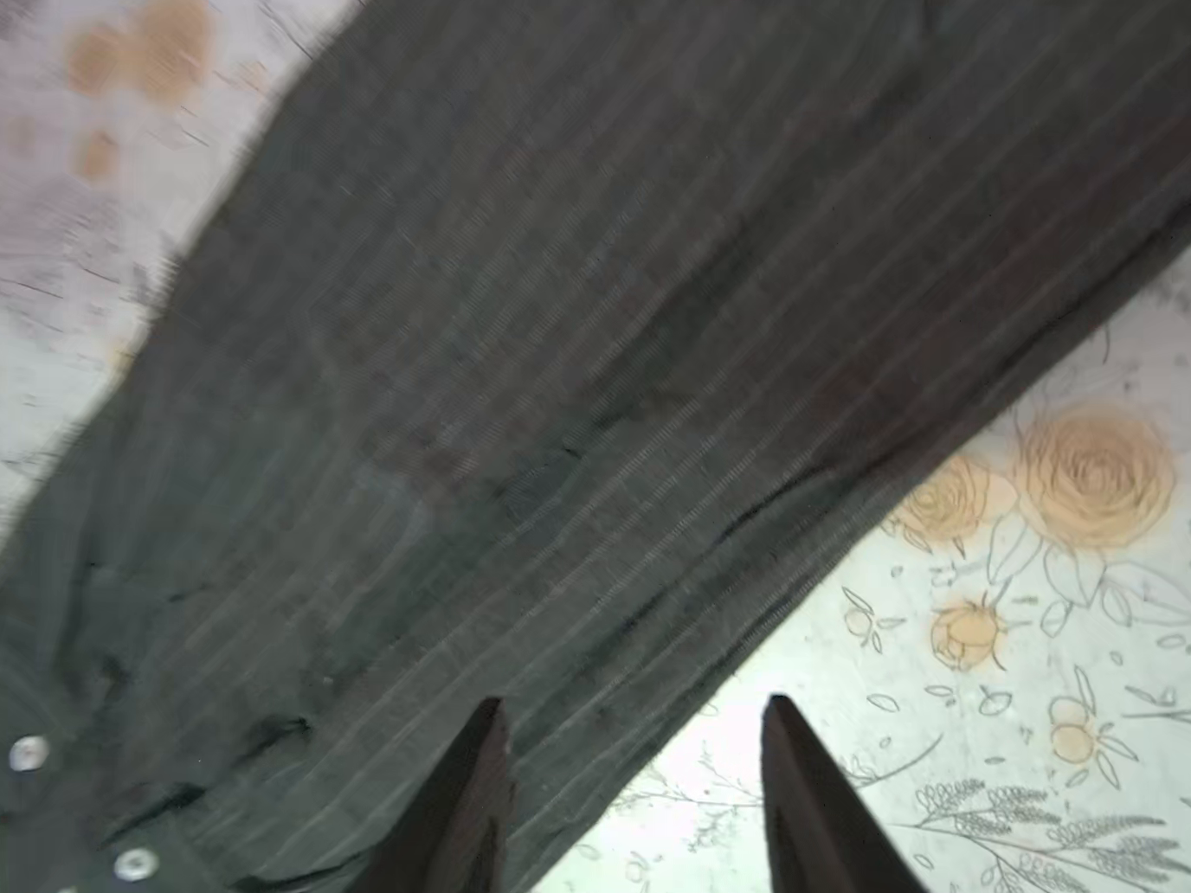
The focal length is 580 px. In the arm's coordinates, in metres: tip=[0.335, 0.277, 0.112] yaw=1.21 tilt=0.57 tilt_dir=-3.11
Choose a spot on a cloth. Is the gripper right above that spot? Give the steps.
Cloth: at (705, 182)
Where the gripper would land: (696, 591)
Error right in the picture ~ 0.004 m
Error up in the picture ~ 0.119 m
Picture right, in the arm's axes = (cos(yaw), sin(yaw)) = (cos(1.21), sin(1.21)) = (0.353, 0.936)
Picture up, in the arm's axes = (-sin(yaw), cos(yaw)) = (-0.936, 0.353)
Move = error right * picture right + error up * picture up = 0.004 * (0.353, 0.936) + 0.119 * (-0.936, 0.353) = (-0.110, 0.046) m
Goal = tip + move = (0.335, 0.277) + (-0.110, 0.046) = (0.225, 0.323) m
Distance to move = sqrt((-0.110)**2 + 0.046**2) = 0.119 m
Lined up (within 0.02 m)? 0.119 >= 0.02, so no
